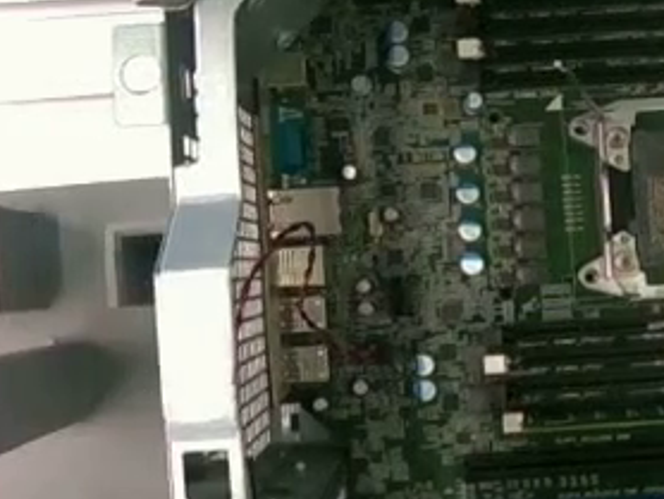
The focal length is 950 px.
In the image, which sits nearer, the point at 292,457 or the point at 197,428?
the point at 197,428

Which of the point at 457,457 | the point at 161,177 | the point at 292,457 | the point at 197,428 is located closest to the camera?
the point at 197,428

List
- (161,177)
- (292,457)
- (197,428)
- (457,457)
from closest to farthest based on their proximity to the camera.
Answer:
(197,428), (292,457), (457,457), (161,177)

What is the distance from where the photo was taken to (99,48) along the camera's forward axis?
0.388 meters

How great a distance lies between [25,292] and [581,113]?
21.7 cm

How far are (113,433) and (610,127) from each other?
22.3 centimetres

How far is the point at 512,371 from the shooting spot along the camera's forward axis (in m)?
0.344

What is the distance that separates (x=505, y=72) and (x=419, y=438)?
140mm

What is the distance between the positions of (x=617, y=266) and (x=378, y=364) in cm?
9.6

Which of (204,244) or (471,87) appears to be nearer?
(204,244)

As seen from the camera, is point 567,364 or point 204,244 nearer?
point 204,244

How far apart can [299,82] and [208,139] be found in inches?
5.48

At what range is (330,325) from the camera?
13.92 inches

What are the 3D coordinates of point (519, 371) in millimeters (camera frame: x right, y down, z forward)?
(70, 45, 346)

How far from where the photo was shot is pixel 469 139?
351 mm

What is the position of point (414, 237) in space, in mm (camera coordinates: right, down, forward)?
(31, -5, 354)

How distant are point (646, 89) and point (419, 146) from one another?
3.49 inches

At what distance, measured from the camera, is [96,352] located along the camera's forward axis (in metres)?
0.381

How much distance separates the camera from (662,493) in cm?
34.2

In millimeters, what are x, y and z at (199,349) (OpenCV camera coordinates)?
(-28, 21, 210)

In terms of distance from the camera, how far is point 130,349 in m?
0.379

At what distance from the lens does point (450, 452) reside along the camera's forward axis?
0.352 meters

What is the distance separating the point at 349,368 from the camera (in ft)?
1.161
